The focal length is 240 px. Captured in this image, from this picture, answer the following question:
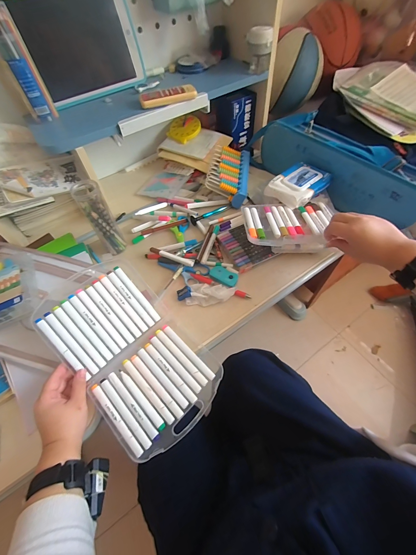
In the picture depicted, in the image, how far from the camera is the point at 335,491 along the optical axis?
0.719 ft

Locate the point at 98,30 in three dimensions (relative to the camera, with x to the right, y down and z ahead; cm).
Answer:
(-25.1, -56.6, 55.9)

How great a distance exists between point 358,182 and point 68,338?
706mm

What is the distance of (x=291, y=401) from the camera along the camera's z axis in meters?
0.475

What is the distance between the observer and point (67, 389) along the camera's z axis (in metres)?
0.434

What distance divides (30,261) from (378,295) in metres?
1.329

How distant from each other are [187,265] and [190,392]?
268mm

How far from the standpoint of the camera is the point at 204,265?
57.0cm

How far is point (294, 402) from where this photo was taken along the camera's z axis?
0.471 m

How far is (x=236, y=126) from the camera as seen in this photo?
763 mm

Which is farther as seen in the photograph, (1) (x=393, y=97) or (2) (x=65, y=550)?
(1) (x=393, y=97)

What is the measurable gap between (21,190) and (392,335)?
1.365 metres

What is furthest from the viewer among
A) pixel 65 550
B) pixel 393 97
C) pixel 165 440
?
pixel 393 97

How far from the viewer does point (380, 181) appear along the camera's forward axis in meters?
0.533

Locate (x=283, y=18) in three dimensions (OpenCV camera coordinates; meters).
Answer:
(0.279, -0.955, 0.899)

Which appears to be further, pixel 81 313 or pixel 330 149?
pixel 330 149

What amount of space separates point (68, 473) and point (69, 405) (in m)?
0.091

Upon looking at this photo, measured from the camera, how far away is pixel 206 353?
46.3 cm

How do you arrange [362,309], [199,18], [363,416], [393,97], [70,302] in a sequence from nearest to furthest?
[70,302] < [199,18] < [393,97] < [363,416] < [362,309]

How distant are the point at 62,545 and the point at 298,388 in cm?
43.5

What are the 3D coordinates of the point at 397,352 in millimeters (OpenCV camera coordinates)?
(773, 306, 997)

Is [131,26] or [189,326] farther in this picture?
[131,26]

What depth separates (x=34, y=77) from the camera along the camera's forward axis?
489 mm
